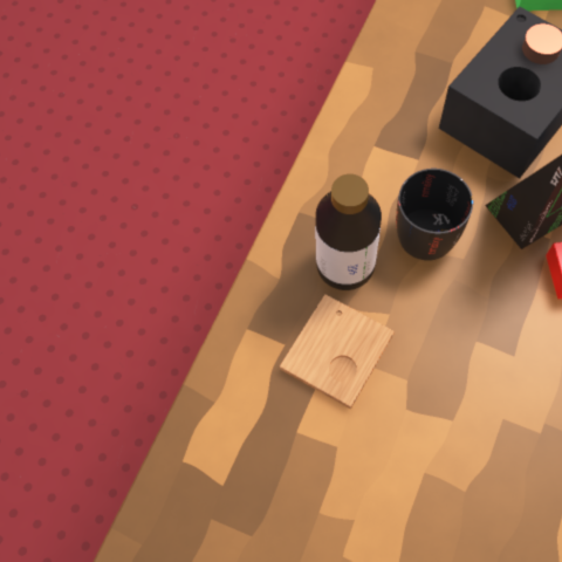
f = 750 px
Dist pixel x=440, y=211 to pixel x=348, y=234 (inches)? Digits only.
6.2

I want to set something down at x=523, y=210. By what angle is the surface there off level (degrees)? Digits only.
90

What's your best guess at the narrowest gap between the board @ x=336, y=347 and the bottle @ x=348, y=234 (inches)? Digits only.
0.5

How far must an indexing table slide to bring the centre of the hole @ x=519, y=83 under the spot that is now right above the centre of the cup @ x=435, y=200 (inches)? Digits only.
6.1

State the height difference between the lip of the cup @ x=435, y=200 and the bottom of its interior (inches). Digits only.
2.5

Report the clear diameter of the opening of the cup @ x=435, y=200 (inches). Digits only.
2.5

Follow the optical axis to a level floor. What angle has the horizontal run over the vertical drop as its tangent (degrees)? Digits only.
24

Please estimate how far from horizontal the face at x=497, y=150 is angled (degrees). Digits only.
90

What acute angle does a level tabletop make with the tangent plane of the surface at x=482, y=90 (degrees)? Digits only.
0

